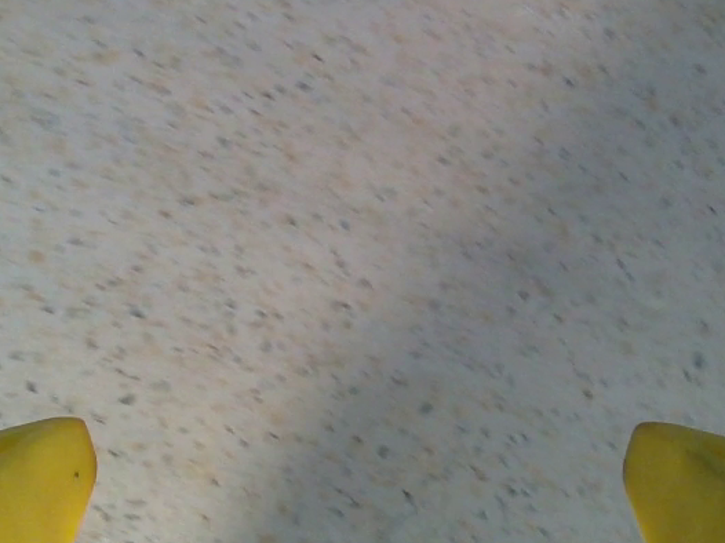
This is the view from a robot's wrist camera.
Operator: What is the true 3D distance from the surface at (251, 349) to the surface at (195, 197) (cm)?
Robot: 5.2 cm
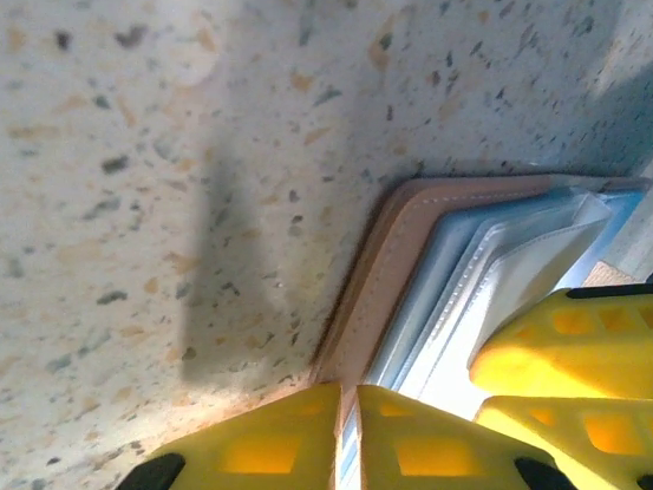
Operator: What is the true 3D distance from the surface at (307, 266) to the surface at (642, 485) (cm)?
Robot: 8.1 cm
